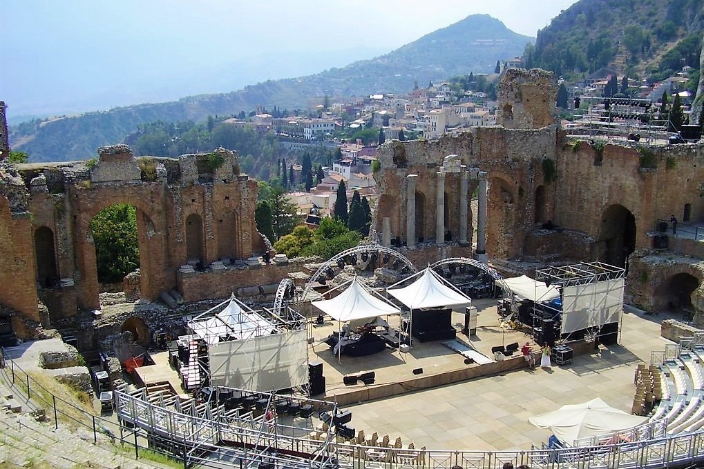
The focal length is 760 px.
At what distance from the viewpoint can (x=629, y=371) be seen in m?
30.6

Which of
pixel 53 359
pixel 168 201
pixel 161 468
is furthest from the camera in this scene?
pixel 168 201

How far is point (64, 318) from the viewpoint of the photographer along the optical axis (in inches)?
1249

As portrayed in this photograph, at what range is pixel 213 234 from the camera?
35.8m

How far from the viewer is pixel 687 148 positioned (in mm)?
39250

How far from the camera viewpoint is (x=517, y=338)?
33281mm

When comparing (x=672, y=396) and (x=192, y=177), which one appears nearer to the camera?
(x=672, y=396)

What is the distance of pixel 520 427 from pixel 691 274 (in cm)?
1567

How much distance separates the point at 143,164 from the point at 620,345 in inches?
894

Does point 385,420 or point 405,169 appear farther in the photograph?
point 405,169

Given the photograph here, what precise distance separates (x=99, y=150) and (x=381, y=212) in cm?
1554

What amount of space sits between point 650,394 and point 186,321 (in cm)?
1864

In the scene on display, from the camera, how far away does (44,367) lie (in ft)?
84.5

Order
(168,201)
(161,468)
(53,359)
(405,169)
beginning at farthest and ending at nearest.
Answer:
(405,169) > (168,201) > (53,359) > (161,468)

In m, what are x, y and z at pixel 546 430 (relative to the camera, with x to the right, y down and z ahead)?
(6.50, 6.54, 25.39)

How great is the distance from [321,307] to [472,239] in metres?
14.8

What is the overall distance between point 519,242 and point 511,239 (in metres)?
0.69

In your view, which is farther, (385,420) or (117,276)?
(117,276)

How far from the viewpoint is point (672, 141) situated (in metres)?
40.9

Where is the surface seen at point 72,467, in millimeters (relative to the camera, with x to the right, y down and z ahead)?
(-6506, 5435, 17734)

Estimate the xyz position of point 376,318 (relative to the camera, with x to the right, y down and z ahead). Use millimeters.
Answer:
(1041, 3613, 32750)

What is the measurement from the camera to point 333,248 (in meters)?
61.3

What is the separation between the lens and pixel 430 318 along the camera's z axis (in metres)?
32.7
